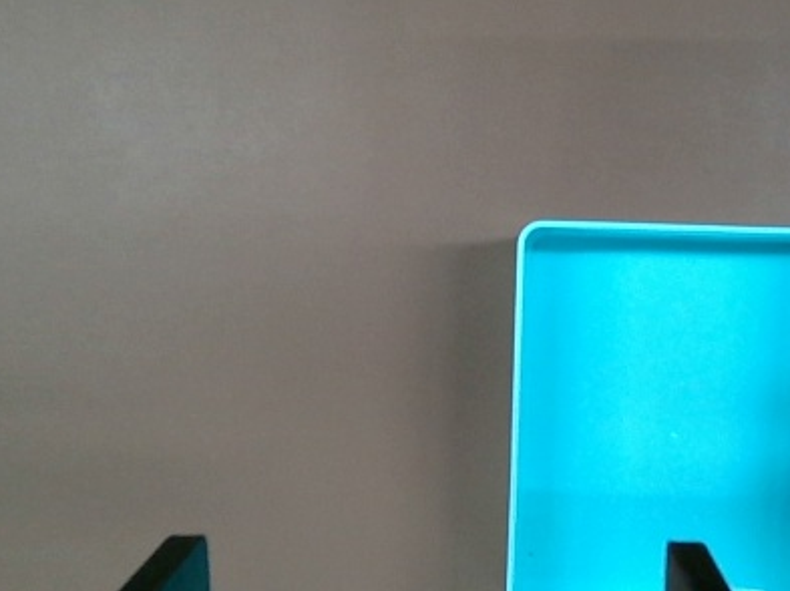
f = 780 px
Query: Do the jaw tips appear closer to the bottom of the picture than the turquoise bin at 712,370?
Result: Yes.
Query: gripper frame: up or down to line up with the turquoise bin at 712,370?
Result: Down.
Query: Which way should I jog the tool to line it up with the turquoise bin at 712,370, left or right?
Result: Right.
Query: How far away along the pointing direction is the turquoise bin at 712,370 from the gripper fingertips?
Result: Approx. 40.9 centimeters.
